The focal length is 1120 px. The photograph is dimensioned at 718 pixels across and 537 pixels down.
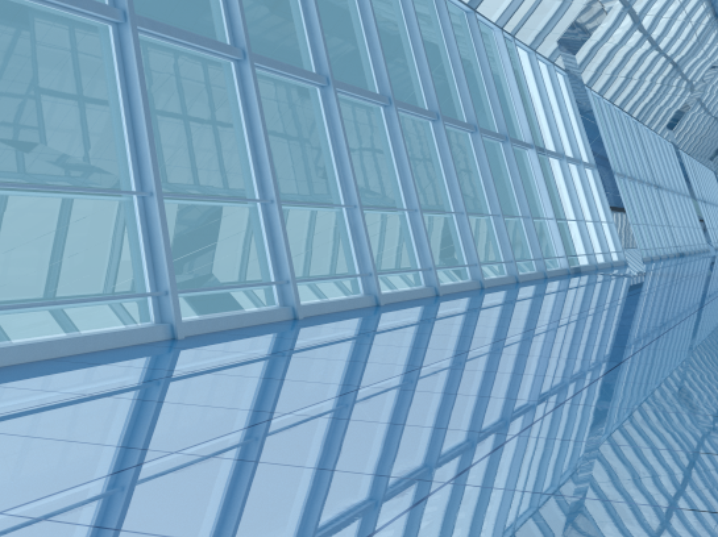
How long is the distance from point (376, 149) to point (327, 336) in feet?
75.9

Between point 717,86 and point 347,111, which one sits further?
point 347,111

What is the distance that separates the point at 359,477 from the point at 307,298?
28277 millimetres

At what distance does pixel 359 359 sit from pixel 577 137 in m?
15.1

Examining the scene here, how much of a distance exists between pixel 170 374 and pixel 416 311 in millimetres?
5129

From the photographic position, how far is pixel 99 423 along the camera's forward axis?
5012mm

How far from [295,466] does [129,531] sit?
95 cm

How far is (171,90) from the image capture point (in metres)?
37.7

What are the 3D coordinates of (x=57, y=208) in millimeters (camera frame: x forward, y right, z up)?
(40916, -10454, 2061)

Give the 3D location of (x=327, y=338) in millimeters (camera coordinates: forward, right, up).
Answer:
(8579, -218, -456)

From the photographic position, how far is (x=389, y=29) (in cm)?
3395

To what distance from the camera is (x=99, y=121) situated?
39.9 m

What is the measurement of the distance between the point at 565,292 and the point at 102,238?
86.9 ft

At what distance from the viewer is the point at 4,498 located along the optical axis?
375 centimetres

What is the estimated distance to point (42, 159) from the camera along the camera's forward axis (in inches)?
1639

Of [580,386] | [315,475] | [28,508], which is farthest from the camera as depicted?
[580,386]

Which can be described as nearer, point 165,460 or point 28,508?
point 28,508

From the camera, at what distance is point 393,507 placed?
3763mm

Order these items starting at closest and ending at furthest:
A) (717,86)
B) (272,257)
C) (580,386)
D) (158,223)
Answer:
1. (580,386)
2. (158,223)
3. (272,257)
4. (717,86)

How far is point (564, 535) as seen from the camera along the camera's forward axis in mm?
3503

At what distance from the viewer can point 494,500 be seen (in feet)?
12.7

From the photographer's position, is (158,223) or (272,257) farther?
(272,257)

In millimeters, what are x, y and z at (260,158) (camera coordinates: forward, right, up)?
(10248, -880, 931)
